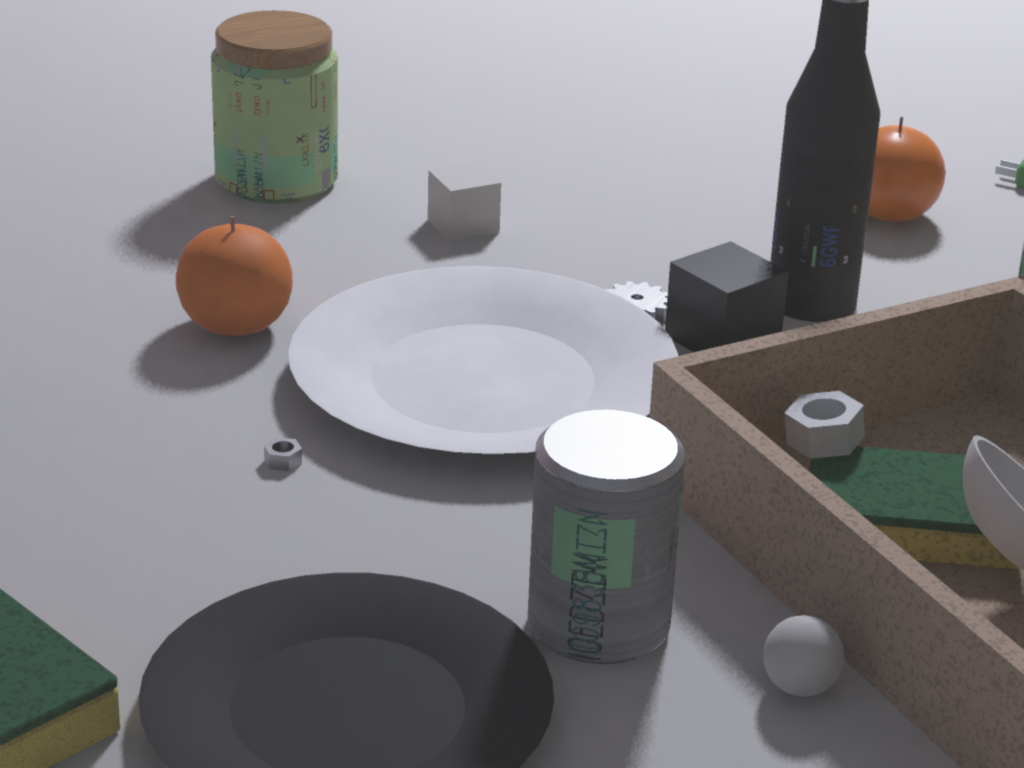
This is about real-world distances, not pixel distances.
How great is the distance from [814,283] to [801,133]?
103mm

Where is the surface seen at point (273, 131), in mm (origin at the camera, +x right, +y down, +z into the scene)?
(-167, -177, 1552)

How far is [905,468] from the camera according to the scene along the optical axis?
123.6 centimetres

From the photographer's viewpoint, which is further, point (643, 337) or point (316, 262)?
point (316, 262)

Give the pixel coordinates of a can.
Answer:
[604,535]

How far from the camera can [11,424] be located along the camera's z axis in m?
1.304

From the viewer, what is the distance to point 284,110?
1.545 metres

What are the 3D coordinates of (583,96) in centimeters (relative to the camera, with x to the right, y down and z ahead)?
(5.8, -23.2, 178.4)

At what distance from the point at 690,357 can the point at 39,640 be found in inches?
15.75

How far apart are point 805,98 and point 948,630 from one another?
459 millimetres

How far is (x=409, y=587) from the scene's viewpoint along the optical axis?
1.148 meters

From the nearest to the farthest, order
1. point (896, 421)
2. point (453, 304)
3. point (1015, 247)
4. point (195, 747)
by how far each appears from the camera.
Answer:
point (195, 747) → point (896, 421) → point (453, 304) → point (1015, 247)

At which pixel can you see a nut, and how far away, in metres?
[824,424], 1.234 metres

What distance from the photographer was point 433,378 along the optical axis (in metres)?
1.362

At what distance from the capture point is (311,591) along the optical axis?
3.751 feet

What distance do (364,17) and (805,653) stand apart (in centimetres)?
99.8

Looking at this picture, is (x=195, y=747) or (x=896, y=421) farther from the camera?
(x=896, y=421)

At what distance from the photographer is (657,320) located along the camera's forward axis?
4.748 ft

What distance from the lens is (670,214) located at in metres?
1.592
